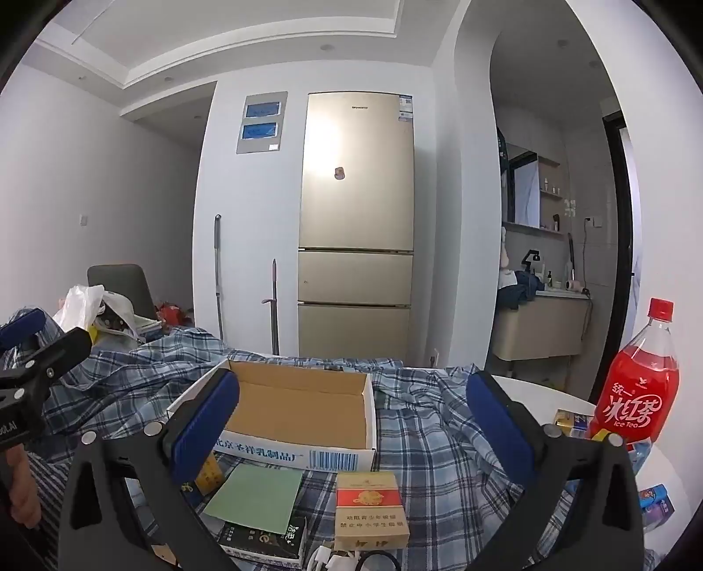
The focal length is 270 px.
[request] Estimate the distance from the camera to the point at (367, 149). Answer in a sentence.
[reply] The distance between the lens and the point at (367, 149) is 3.7 feet.
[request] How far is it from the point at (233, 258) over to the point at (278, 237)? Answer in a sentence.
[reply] The segment joining the point at (233, 258) and the point at (278, 237) has a length of 1.2 feet.
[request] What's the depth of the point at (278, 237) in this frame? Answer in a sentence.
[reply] In this image, the depth of the point at (278, 237) is roughly 5.5 feet.
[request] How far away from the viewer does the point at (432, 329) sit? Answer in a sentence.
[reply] The camera's distance to the point at (432, 329) comes out to 5.5 feet.
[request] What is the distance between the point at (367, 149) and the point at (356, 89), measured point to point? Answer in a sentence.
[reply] The point at (367, 149) and the point at (356, 89) sit about 2.9 feet from each other.
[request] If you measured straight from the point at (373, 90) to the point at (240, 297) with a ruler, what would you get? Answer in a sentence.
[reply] Measured point to point, the point at (373, 90) and the point at (240, 297) are 5.7 feet apart.
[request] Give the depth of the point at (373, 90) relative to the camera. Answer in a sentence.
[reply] The estimated depth of the point at (373, 90) from the camera is 5.0 feet.
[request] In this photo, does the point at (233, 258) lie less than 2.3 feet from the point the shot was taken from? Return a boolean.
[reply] False
